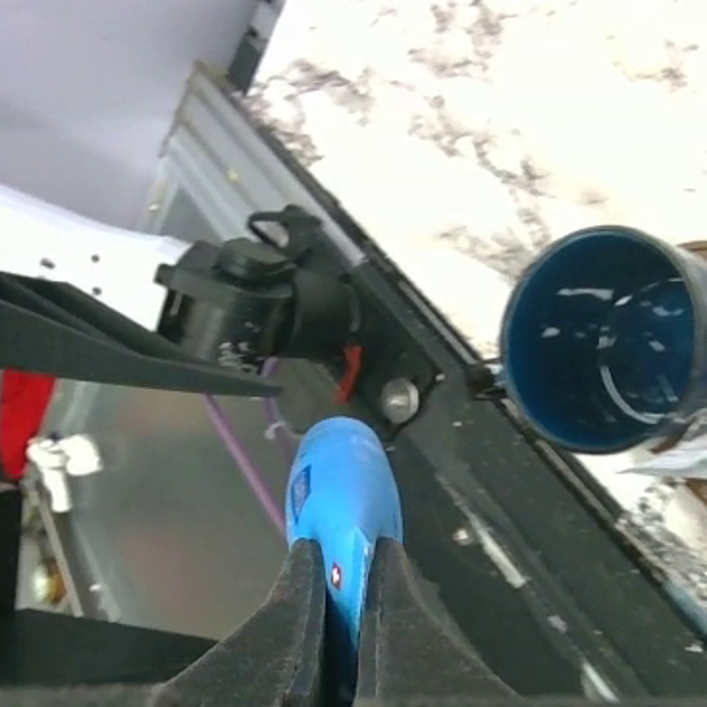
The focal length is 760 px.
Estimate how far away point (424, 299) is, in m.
0.502
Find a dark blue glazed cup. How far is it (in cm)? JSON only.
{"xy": [625, 330], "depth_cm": 36.6}
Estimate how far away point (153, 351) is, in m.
0.194
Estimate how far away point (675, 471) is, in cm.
20.9
